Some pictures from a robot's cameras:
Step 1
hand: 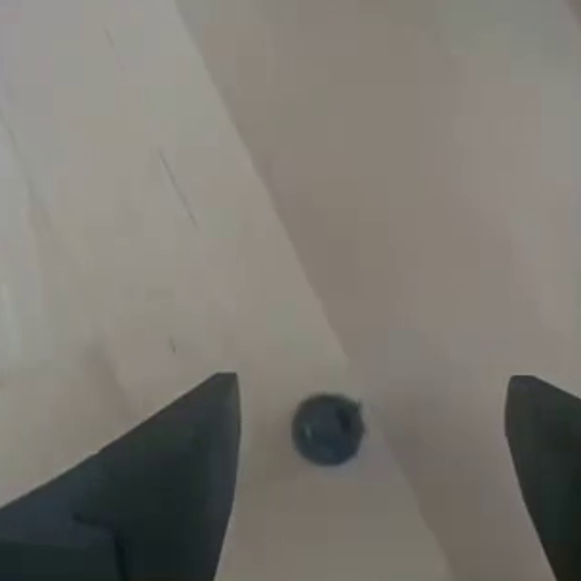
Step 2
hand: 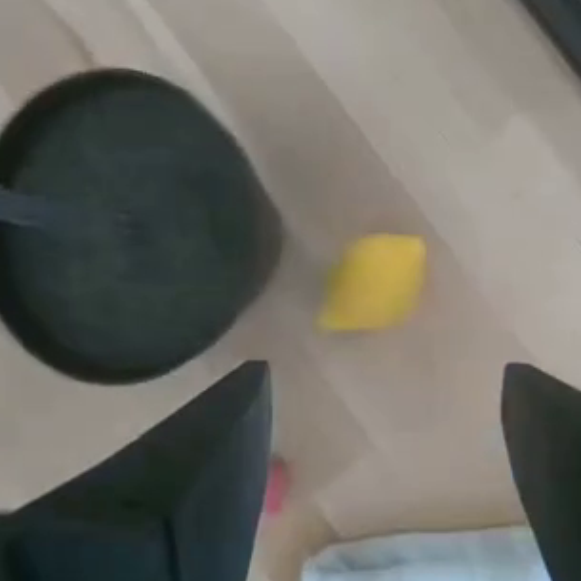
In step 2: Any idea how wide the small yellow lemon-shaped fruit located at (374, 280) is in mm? Around 48 millimeters across.
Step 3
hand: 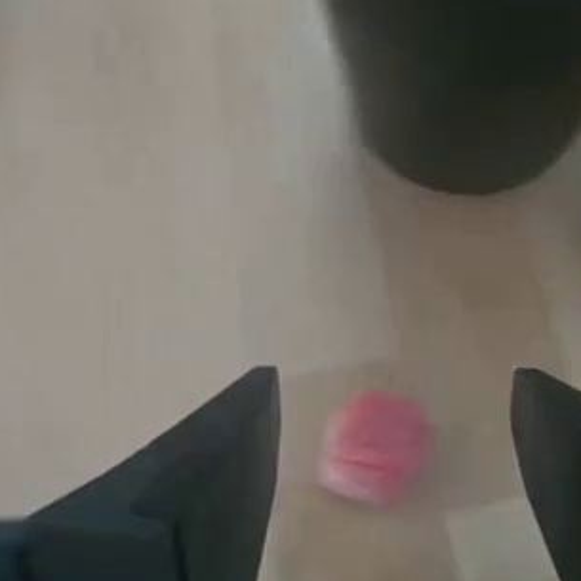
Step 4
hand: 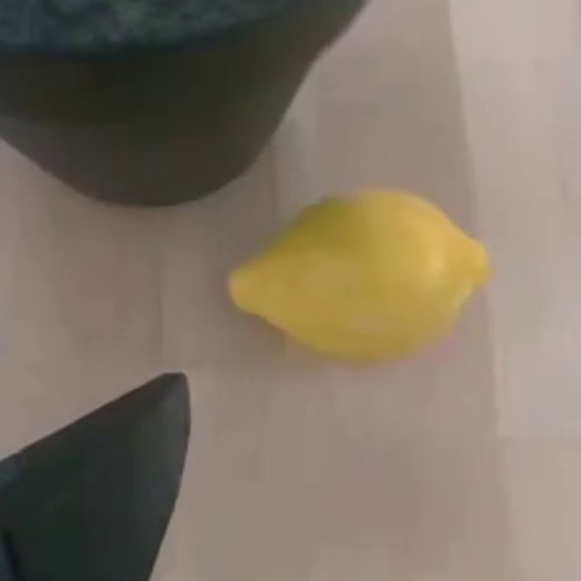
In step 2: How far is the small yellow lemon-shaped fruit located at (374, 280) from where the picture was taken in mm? Estimated at 296 millimeters.
